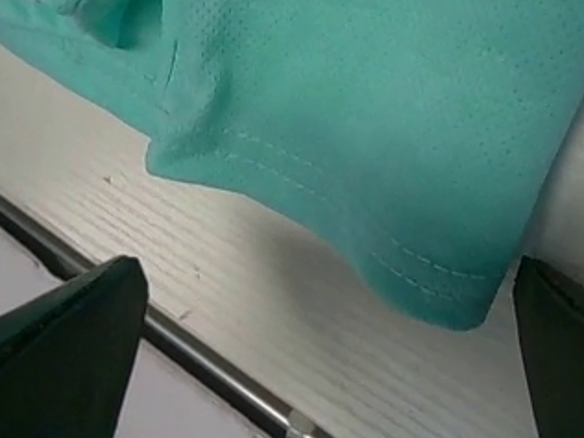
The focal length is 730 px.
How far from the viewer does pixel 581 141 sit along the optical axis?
12.6 centimetres

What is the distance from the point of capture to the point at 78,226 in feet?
0.775

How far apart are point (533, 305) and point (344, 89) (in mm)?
58

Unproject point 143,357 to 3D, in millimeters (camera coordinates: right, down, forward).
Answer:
(-46, 43, 233)

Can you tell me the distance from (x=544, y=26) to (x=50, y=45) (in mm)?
137

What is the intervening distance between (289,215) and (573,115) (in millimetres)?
71

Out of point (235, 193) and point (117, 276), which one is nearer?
point (117, 276)

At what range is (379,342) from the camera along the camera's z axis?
17.9 cm

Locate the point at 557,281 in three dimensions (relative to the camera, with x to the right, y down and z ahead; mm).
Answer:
(46, 11, 123)

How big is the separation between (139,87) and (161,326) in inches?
3.17

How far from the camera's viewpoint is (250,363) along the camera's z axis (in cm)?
21.3

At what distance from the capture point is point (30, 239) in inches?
9.98

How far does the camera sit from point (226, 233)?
7.69 inches

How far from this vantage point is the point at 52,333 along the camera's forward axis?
0.349 feet

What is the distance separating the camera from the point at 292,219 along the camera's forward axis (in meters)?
0.170

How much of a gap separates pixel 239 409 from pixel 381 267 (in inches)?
3.72

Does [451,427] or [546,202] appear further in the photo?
[451,427]

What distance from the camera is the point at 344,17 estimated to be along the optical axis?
14.5 centimetres

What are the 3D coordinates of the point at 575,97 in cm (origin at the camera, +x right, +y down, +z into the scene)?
(4.9, -2.1, 12.1)

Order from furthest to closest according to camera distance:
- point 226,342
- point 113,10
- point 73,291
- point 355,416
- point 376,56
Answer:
1. point 226,342
2. point 355,416
3. point 113,10
4. point 376,56
5. point 73,291

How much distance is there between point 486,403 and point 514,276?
0.037m

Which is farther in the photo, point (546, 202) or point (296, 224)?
point (296, 224)

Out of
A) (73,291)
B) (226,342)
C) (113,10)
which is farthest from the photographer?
(226,342)
